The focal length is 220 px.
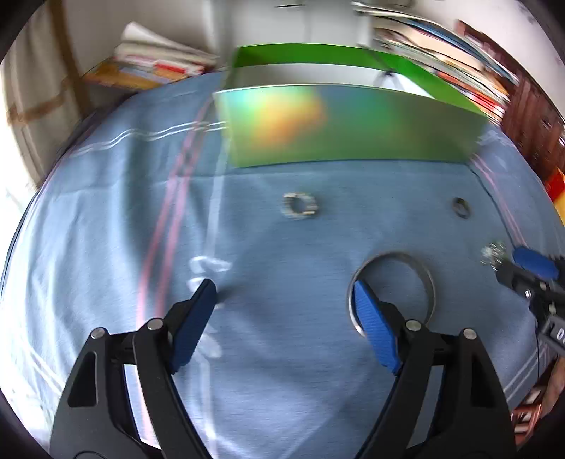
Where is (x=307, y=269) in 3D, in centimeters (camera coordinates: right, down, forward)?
(1.5, 2.7, 13.0)

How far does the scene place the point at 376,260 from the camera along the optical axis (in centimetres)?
13.1

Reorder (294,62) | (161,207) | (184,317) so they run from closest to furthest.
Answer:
(184,317) < (161,207) < (294,62)

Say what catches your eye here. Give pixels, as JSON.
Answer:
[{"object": "small silver beaded ring", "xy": [300, 205]}, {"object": "thin silver bangle", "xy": [426, 279]}]

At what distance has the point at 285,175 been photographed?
6.83 inches

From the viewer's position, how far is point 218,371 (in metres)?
0.09

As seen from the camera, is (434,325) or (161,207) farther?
(161,207)

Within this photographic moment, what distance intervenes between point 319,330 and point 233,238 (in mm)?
80

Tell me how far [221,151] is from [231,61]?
100 mm

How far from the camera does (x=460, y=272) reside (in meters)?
0.12

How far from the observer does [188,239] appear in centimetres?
14.2

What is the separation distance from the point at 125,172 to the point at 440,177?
324mm

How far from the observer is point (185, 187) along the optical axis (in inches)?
6.70

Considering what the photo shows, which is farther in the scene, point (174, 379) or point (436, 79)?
point (436, 79)

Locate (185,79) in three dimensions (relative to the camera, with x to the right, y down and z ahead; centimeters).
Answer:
(-18.9, -28.4, 32.8)

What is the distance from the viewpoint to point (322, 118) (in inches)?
5.66

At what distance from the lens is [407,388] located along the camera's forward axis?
40 millimetres

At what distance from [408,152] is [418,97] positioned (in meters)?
0.06
